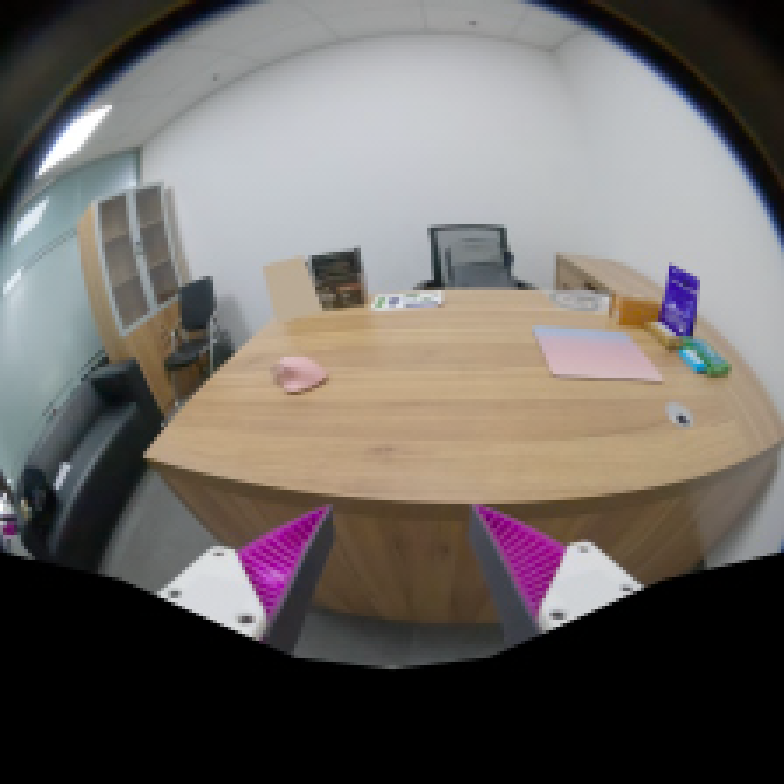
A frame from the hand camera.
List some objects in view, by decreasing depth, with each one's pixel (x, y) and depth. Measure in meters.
1. black chair: [197, 302], 1.938 m
2. black chair: [474, 253], 1.359 m
3. wooden cabinet: [572, 274], 1.233 m
4. beige board: [292, 292], 0.840 m
5. black box: [337, 274], 0.818 m
6. orange box: [624, 309], 0.593 m
7. pink desk mat: [568, 351], 0.527 m
8. pink cloth: [288, 372], 0.526 m

